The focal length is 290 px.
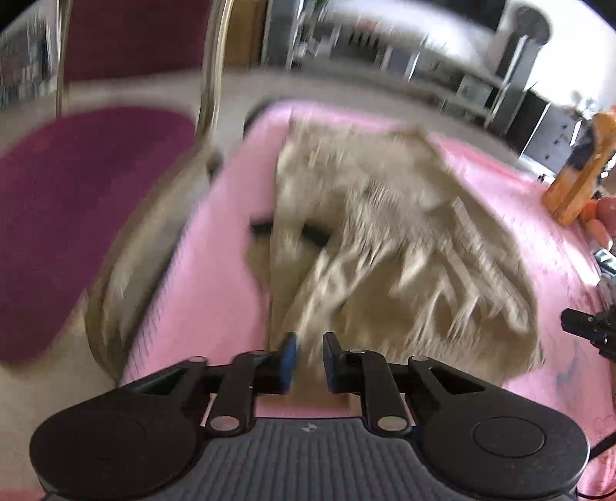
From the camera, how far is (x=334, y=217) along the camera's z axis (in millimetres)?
240

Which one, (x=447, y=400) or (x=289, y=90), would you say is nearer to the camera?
(x=447, y=400)

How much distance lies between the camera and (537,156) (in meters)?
1.624

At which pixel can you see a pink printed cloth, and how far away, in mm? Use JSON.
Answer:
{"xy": [215, 278], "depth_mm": 220}

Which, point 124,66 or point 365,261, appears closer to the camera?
point 365,261

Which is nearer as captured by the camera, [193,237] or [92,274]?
[92,274]

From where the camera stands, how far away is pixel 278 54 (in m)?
1.626

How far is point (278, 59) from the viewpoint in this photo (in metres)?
1.662

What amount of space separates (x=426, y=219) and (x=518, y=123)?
7.489 ft

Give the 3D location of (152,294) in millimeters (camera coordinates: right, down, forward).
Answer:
(-125, 15, 203)

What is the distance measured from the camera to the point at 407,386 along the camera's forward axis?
3.49 inches

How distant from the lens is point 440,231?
24.3 cm

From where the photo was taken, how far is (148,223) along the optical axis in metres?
0.235

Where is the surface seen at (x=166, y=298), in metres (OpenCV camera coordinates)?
(-0.110, 0.018, 0.201)

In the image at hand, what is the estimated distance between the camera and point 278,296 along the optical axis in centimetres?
20.3

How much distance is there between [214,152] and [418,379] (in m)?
0.350

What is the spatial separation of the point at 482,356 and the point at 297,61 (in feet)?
7.347

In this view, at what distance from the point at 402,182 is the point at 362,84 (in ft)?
6.599
